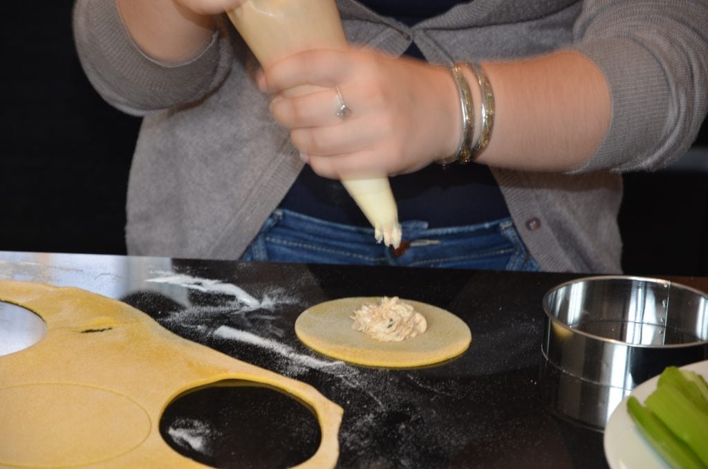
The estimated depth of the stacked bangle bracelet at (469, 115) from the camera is eight hundred seventeen millimetres.
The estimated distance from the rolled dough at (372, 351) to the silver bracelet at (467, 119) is one hundred fifty-four millimetres.
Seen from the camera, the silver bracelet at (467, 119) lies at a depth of eight hundred seventeen millimetres.
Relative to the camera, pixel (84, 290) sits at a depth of eight hundred sixty-one millimetres.
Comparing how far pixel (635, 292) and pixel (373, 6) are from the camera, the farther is pixel (373, 6).
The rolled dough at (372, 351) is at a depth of seven hundred ninety-five millimetres.
